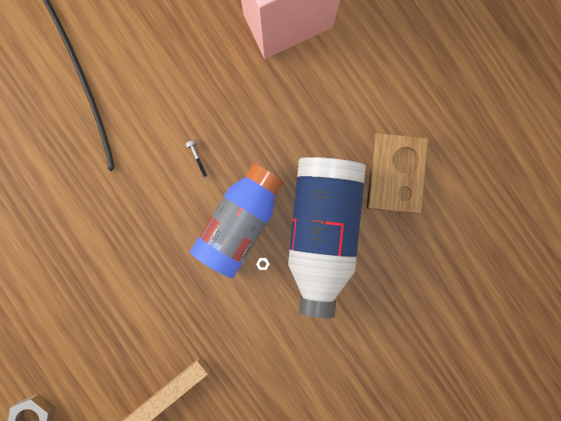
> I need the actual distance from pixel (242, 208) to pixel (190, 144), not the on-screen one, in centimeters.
8 cm
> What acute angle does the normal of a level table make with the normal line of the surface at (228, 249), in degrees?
18°
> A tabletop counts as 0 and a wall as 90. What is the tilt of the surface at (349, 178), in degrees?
28°
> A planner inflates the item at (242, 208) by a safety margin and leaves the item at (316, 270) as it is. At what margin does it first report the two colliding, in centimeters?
1 cm
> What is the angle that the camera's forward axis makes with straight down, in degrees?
1°
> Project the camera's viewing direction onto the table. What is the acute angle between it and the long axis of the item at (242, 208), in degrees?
30°
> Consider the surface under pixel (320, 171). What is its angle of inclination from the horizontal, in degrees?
22°
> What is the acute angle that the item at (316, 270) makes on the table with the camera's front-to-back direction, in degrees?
5°
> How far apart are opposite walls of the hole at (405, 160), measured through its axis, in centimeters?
2 cm
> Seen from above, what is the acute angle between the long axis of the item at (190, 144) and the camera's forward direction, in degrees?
26°
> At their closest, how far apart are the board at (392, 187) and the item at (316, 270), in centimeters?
1 cm
